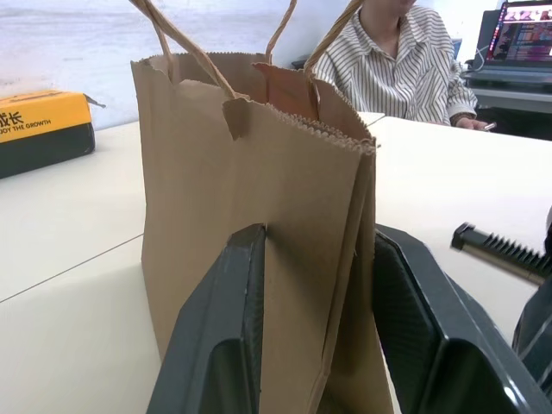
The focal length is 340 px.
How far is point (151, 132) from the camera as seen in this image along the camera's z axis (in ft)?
0.674

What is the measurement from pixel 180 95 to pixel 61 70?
26.17 inches

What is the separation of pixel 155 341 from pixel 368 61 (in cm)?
90.3

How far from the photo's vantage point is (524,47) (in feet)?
3.500

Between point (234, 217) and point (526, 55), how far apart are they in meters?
1.345

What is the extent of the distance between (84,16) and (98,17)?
2.8 centimetres

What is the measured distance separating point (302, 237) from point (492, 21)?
1.413 m

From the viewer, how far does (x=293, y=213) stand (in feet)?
0.286

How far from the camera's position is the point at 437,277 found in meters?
0.065

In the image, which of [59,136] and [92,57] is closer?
[59,136]

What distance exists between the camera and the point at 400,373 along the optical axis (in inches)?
2.63

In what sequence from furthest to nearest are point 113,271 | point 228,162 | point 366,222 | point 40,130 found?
point 40,130 → point 113,271 → point 228,162 → point 366,222

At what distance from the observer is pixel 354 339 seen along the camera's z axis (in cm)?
8.4

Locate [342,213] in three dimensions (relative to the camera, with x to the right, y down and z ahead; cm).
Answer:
(1.4, 0.1, 7.1)

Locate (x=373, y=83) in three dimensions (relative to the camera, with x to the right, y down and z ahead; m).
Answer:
(0.265, -0.336, 0.912)

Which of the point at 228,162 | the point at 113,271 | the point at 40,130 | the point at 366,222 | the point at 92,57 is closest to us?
the point at 366,222

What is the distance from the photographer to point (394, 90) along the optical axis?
0.916 m

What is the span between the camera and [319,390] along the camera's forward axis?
0.287ft

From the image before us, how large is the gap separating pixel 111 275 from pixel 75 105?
1.112 feet

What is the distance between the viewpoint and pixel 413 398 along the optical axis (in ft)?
0.210

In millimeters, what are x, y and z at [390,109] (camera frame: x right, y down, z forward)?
(315, -270, 924)

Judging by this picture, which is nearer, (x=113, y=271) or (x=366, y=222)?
(x=366, y=222)

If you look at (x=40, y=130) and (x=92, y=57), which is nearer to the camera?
(x=40, y=130)
